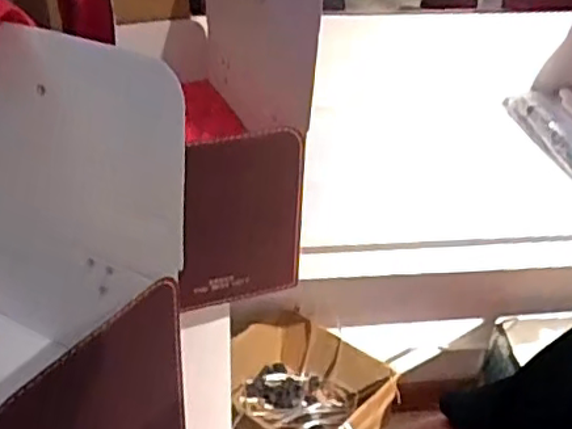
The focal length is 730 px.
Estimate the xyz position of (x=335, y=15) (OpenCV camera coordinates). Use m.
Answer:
(0.084, -0.343, 1.276)

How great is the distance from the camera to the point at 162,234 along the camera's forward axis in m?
0.56

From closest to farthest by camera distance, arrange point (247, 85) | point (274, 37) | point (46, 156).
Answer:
point (46, 156)
point (274, 37)
point (247, 85)

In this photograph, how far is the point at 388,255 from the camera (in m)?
1.08

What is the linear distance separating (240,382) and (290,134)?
89.9cm

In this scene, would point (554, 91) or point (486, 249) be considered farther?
point (554, 91)

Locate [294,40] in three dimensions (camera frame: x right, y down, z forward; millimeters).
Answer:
(11, -239, 1012)

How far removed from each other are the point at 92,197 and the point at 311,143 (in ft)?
3.10

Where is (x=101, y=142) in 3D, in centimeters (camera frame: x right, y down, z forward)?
(-13.8, -5.3, 54.3)

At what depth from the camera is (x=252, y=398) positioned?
1.48m

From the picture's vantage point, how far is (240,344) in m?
1.56

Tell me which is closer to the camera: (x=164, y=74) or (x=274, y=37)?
(x=164, y=74)

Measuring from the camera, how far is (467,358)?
1.78 meters

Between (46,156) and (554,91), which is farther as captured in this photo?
(554,91)

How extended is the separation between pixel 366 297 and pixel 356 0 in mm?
626

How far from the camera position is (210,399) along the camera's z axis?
3.771 ft

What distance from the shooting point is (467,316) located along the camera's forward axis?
69.14 inches

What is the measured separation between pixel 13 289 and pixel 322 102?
0.87m

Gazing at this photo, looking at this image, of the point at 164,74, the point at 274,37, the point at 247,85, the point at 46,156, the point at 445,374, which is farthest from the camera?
the point at 445,374

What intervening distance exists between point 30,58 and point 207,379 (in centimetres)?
70.6

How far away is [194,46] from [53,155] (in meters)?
0.47

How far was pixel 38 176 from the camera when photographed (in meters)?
0.61

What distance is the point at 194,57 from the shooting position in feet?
3.40
